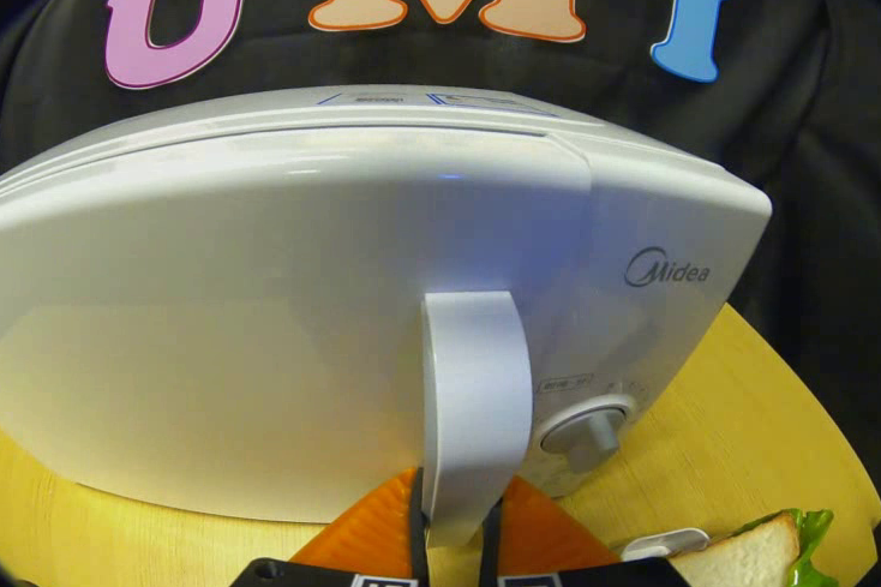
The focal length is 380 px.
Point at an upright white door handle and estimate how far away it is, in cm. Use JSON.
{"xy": [473, 403], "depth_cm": 6.9}
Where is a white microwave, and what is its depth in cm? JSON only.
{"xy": [264, 281], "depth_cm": 7.6}
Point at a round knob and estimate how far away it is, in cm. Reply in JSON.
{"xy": [586, 431], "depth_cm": 12.6}
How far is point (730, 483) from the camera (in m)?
0.230
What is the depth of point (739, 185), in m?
0.079
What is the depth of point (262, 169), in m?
0.061
